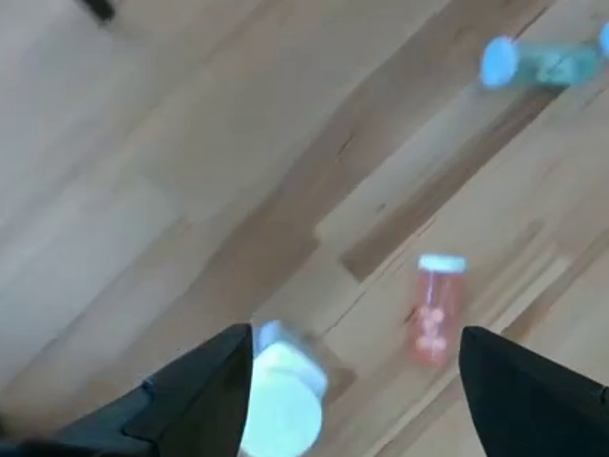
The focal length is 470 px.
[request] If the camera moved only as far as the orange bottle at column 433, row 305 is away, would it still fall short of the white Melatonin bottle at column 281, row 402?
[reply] no
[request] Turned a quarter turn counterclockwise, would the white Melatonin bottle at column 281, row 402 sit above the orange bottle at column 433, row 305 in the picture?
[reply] no
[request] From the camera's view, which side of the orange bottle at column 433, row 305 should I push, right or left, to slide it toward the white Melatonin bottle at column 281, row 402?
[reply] right
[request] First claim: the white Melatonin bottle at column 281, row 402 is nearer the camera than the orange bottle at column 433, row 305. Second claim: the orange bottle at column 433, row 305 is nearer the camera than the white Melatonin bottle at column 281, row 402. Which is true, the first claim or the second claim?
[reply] the first claim
